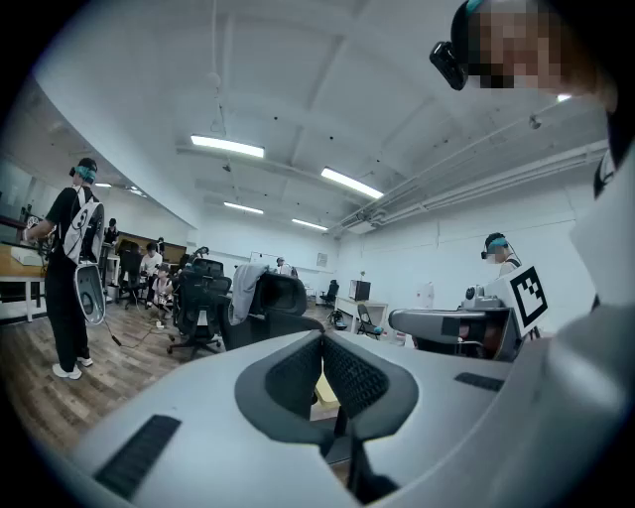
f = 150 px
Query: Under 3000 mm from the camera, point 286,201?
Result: No
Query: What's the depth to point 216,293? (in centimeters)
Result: 142.2 cm
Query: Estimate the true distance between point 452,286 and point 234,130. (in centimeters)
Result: 531.8 cm
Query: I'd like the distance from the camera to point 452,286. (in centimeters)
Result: 222.3 cm
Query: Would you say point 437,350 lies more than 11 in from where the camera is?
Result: No
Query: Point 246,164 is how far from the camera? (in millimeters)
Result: 3181 mm
